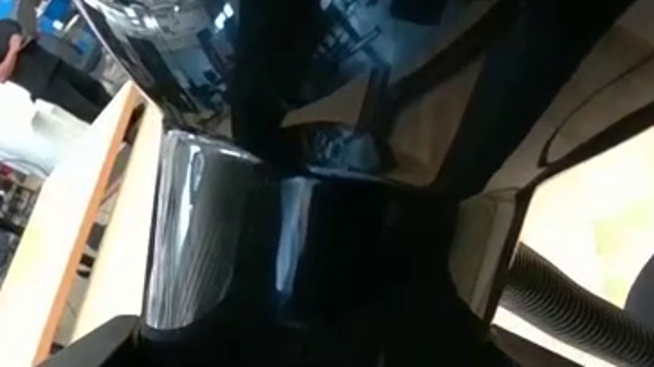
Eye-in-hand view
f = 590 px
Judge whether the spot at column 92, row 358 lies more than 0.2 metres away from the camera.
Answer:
No
